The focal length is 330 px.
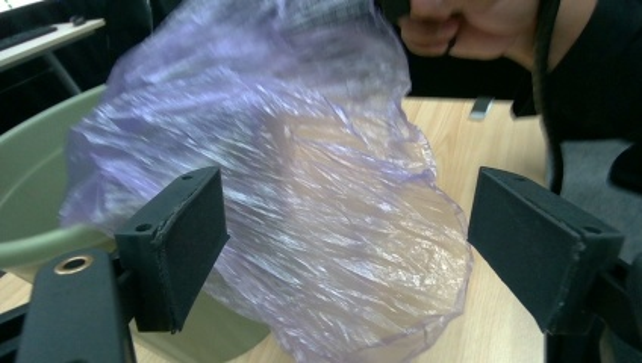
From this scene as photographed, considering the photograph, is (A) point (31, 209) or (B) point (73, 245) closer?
(B) point (73, 245)

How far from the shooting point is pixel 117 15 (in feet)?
6.341

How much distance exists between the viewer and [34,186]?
0.250 metres

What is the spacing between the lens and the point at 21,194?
241mm

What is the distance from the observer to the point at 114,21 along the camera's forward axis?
6.474 ft

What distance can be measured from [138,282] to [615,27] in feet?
0.966

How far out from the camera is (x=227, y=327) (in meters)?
0.250

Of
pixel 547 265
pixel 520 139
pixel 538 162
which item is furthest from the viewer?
pixel 520 139

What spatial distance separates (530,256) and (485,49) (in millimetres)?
203

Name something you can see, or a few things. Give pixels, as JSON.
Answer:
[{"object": "bag", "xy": [303, 165]}]

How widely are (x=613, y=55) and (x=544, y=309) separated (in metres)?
0.238

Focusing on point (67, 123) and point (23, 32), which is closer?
point (67, 123)

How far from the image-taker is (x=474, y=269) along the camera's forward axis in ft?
0.994

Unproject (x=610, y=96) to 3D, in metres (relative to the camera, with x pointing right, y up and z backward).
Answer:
(0.208, 0.062, -0.234)

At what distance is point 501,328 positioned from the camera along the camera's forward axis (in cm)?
26.1

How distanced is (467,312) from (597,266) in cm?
24.4

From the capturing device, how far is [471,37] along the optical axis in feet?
0.745

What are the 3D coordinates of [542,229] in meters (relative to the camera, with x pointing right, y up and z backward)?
(0.048, -0.010, -0.071)
